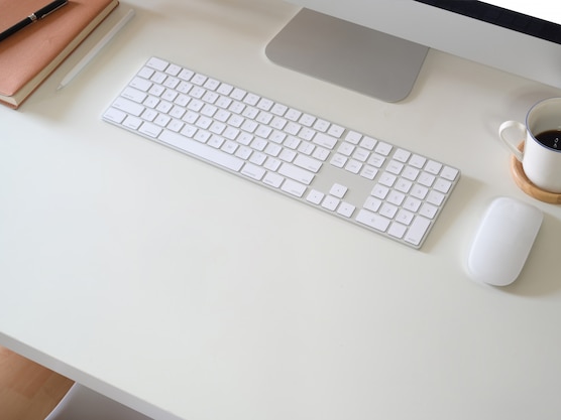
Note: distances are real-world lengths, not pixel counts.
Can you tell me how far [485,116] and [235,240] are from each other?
0.36 meters

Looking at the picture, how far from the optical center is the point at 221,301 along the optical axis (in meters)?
0.79

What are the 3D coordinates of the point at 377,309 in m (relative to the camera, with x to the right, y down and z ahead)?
(0.10, 0.10, 0.79)

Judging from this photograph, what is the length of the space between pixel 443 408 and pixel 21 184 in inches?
21.3

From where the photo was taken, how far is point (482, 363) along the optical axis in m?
0.75

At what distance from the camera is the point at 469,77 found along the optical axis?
0.98 meters

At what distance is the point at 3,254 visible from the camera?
0.84 metres

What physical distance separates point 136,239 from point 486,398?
41 cm

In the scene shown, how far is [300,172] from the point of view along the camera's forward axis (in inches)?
34.9

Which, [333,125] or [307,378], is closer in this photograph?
[307,378]

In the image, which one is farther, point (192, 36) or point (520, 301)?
point (192, 36)

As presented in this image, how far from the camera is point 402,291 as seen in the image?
799mm

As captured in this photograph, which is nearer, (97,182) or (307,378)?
(307,378)

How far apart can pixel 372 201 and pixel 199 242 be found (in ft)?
0.66

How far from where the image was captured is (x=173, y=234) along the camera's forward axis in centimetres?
85

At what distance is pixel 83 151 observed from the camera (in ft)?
3.02

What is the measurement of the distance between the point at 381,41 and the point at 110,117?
0.37m

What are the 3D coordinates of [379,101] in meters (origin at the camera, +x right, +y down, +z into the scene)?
(0.13, -0.14, 0.95)

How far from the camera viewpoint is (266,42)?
40.1 inches

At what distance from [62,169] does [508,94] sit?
0.56 meters

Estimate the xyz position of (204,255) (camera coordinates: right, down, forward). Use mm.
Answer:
(-84, 50, 828)
